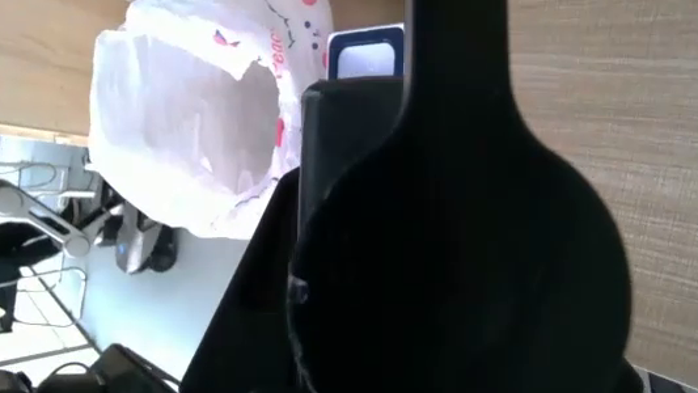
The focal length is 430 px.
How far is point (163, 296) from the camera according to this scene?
2091mm

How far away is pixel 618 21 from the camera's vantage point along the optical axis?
0.314 meters

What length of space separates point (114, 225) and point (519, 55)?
6.648 ft

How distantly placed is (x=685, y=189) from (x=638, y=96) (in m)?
0.070

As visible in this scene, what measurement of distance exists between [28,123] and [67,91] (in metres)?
0.088

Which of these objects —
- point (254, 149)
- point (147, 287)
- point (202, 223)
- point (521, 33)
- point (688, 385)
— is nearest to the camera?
point (688, 385)

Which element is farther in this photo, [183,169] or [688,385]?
[183,169]

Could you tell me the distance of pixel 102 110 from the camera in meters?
0.505

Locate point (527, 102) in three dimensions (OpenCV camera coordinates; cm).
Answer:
(14.5, -7.6, 35.3)

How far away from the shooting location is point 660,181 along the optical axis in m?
0.291

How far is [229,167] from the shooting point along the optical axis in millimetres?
577

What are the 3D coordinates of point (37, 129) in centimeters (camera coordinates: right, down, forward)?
(-56.1, -12.1, 75.5)

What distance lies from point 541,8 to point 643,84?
0.102 metres

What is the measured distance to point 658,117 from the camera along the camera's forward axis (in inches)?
11.59

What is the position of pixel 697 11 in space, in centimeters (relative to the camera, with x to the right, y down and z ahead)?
(22.7, -12.1, 28.5)

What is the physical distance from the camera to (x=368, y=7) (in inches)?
18.68

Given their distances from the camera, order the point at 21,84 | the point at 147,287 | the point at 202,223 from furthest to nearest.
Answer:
1. the point at 147,287
2. the point at 21,84
3. the point at 202,223

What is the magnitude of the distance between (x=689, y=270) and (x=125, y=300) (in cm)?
260.1

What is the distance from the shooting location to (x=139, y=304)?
2.246 m

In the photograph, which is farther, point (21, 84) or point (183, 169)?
point (21, 84)

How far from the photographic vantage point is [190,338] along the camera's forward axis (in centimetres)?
190.6

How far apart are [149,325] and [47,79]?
1723 millimetres

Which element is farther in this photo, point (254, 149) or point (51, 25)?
point (51, 25)
